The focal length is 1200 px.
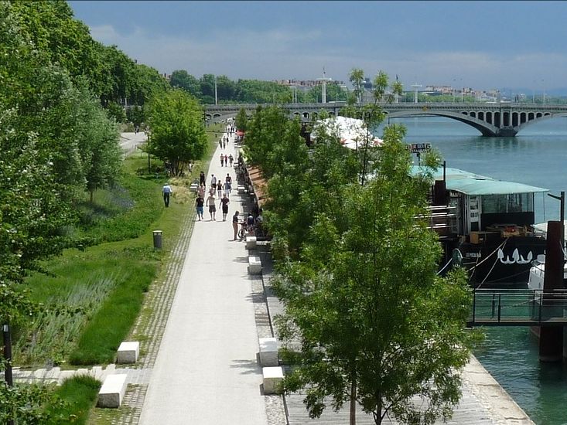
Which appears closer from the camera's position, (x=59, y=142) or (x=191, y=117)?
(x=59, y=142)

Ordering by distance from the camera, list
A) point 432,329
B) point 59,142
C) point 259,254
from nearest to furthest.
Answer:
point 432,329
point 59,142
point 259,254

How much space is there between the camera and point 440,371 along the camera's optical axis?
16.5m

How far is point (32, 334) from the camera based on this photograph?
2462cm

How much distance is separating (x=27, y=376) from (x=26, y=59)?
1199 cm

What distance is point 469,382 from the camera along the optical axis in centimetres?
2265

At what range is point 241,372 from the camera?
22.7m

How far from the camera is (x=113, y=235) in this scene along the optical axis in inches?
1707

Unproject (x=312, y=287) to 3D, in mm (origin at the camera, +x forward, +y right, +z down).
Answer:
(19096, 468, 1179)

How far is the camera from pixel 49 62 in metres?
41.7

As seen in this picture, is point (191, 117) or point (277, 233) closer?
point (277, 233)

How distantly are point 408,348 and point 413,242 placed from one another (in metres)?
1.47

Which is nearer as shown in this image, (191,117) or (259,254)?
(259,254)

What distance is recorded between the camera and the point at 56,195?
93.2ft

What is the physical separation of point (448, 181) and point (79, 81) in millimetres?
16694

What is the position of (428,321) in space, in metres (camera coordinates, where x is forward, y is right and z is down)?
(16.44, 1.98, 1.50)

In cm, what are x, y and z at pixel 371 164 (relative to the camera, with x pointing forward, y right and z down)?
(2984, 218, -118)

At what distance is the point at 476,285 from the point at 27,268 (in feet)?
53.2

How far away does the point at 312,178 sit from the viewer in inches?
1276

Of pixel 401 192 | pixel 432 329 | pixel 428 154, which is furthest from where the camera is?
pixel 428 154

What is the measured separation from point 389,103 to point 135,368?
10.7 meters

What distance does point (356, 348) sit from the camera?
16.4 meters

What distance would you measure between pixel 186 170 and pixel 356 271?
5742cm
